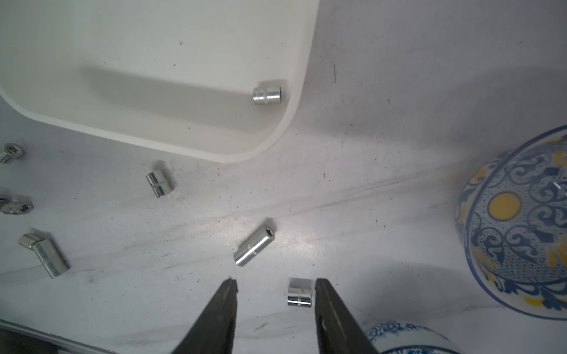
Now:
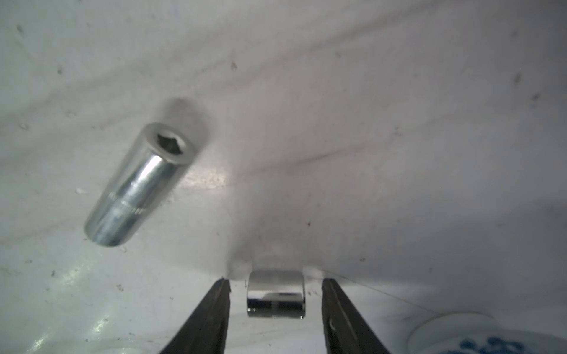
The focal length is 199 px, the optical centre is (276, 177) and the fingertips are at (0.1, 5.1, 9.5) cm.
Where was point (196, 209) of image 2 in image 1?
[270, 255]
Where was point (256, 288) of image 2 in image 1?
[292, 292]
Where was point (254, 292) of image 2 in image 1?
[291, 293]
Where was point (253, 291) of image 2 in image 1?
[291, 293]
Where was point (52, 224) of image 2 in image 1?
[210, 257]
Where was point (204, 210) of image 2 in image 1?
[273, 255]
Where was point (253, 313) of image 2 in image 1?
[290, 303]
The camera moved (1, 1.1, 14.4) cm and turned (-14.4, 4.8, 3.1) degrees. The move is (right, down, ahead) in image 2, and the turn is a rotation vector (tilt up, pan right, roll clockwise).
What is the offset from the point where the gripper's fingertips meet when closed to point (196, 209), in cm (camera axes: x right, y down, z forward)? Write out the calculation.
In image 1: (270, 255)
Lens distortion: small
Without the rotation = (270, 255) rotated by (14.4, -4.8, -3.1) degrees = (257, 202)
Parallax in x = 257 - 196 = 61 px
Pixels from centre = 257 - 276 = -19 px
Depth = (focal length * move right - pixels from centre * move ahead) / parallax = (199 * 1 - (-19) * 14.4) / 61 = (199 - (-273.6)) / 61 = 472.6 / 61 = 7.7 cm
Right of the camera = (x - centre x) * depth / focal length = (196 - 276) * 7.7 / 199 = -3.1 cm
Down from the camera = (y - centre y) * depth / focal length = (209 - 177) * 7.7 / 199 = 1.2 cm
Offset = (right, down, depth) - fingertips = (-3.1, 1.2, 7.7) - (0.1, 5.1, 9.5) = (-3.2, -3.9, -1.8) cm
Between the fingers? no
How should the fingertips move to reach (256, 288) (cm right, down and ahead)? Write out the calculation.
In image 1: (292, 292)
Lens distortion: small, but non-square pixels can throw off triangulation
Depth: about 9.1 cm
Right of the camera: about -0.9 cm
Down from the camera: about 4.8 cm
Offset = (right, down, depth) - fingertips = (-0.9, 4.8, 9.1) - (0.1, 5.1, 9.5) = (-1.0, -0.3, -0.4) cm
Between the fingers? yes
